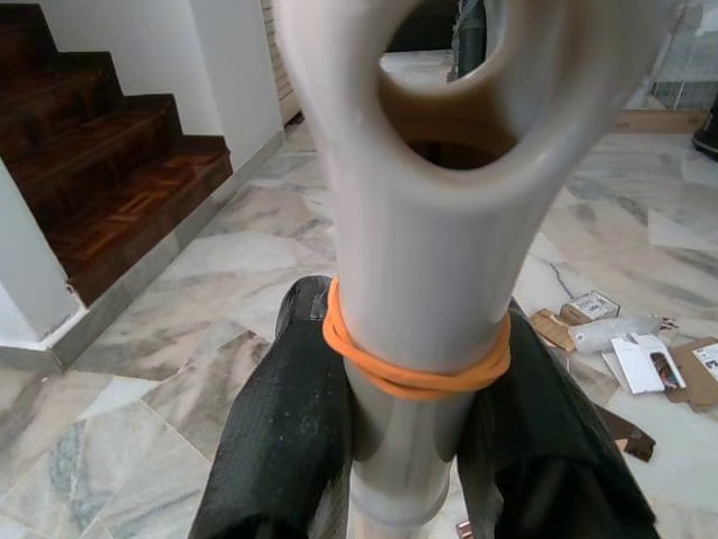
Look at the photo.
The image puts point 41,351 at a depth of 45 in.
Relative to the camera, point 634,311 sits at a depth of 47 in.
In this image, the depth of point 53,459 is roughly 39 in.
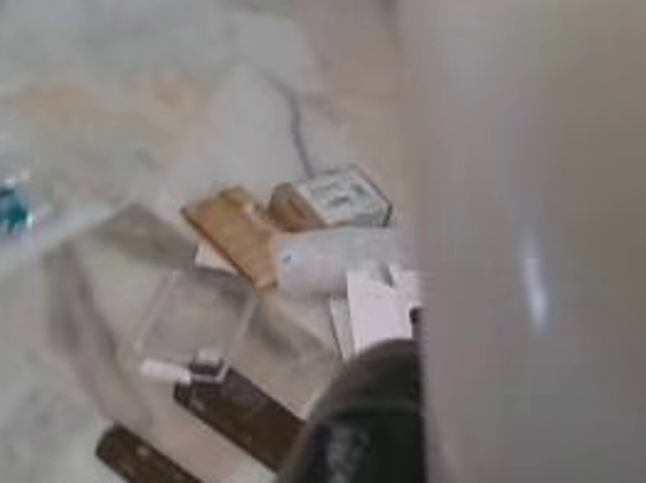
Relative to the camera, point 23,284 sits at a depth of 41 in.
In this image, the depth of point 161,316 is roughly 41 in.
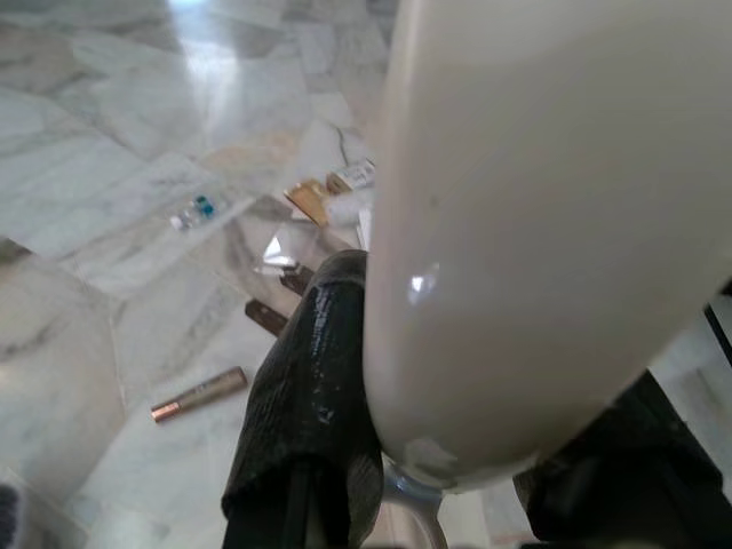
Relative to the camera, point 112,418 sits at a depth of 32 in.
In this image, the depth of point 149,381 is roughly 33 in.
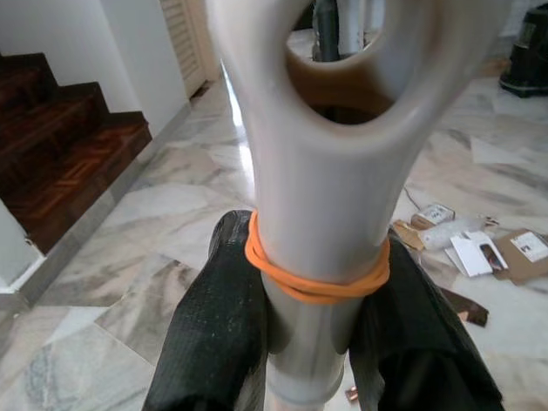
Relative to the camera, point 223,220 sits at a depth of 4 in.
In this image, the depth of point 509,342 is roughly 34 in.
